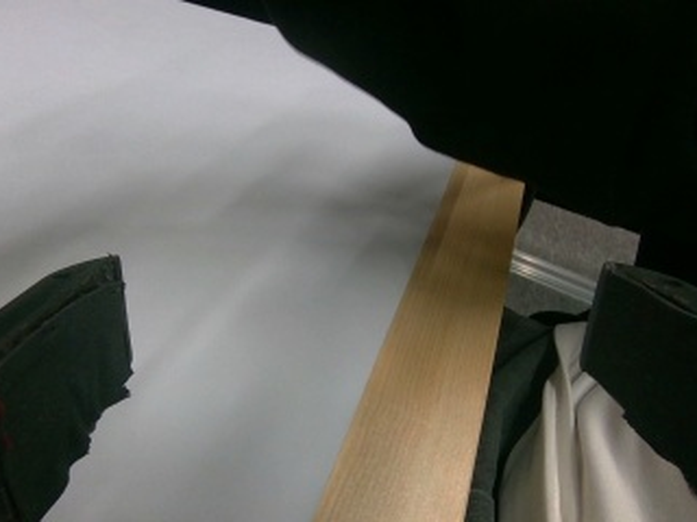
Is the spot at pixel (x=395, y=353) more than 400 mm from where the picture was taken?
No

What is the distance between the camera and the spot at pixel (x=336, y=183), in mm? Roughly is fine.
302 mm

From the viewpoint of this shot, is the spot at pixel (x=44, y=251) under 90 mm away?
No

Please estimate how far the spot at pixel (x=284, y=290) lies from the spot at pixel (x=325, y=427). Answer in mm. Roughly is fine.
71 mm

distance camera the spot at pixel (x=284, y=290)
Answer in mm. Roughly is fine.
226 mm

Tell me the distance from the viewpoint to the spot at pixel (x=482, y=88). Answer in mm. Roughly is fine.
198 mm

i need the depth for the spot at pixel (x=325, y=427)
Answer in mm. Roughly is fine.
180 mm

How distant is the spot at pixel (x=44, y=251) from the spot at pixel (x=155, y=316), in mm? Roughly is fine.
69 mm

